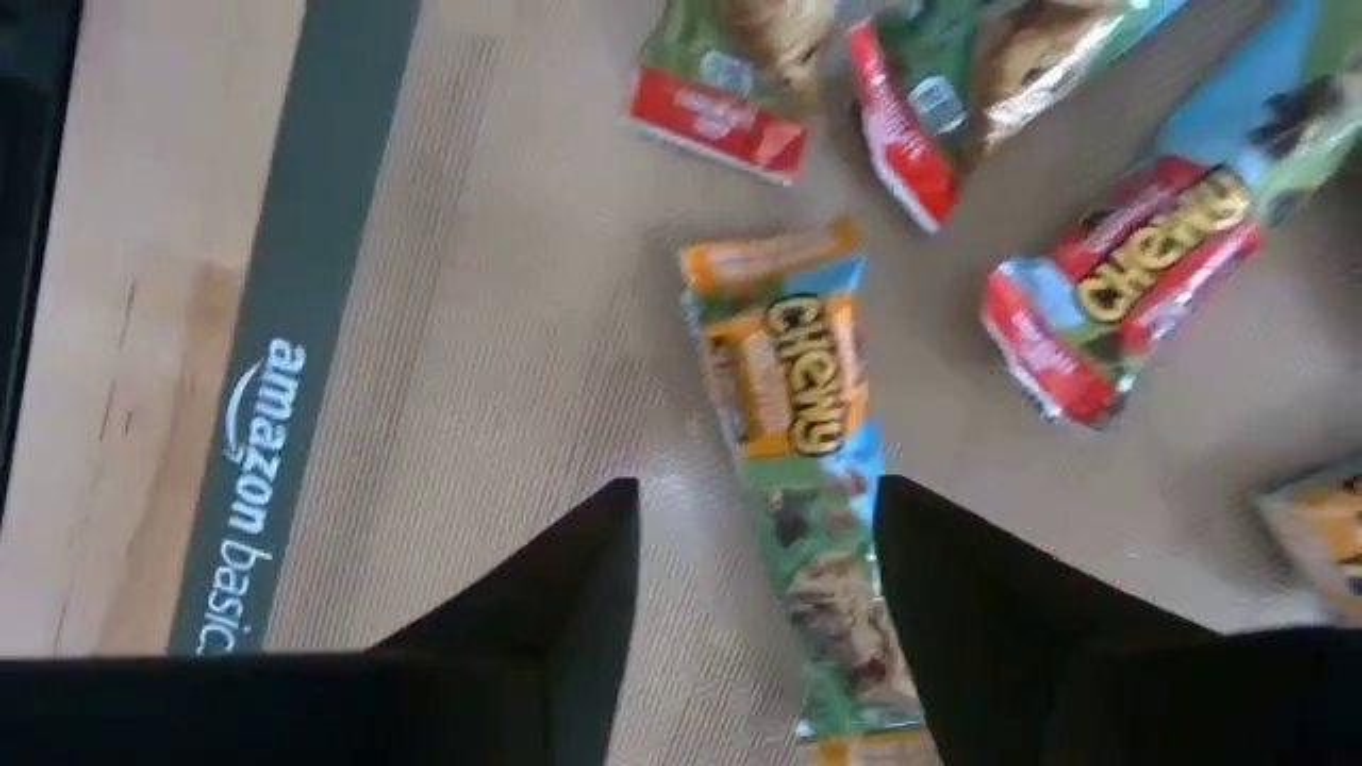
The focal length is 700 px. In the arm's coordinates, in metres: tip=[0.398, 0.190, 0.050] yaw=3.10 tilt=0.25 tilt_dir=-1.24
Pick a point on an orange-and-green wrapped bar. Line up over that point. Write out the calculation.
Orange-and-green wrapped bar: pixel (799, 460)
Where the gripper would land: (755, 445)
Gap right in the picture: about 0.009 m
Gap up in the picture: about -0.003 m
Picture right, in the arm's axes = (cos(yaw), sin(yaw)) = (cos(3.10), sin(3.10)) = (-0.999, 0.042)
Picture up, in the arm's axes = (-sin(yaw), cos(yaw)) = (-0.042, -0.999)
Move = gap right * picture right + gap up * picture up = 0.009 * (-0.999, 0.042) + (-0.003) * (-0.042, -0.999) = (-0.009, 0.003) m
Goal = tip + move = (0.398, 0.190) + (-0.009, 0.003) = (0.389, 0.193) m
Length of the move = sqrt((-0.009)^2 + 0.003^2) = 0.009 m
Lined up already (within 0.02 m)? 0.009 < 0.02, so yes
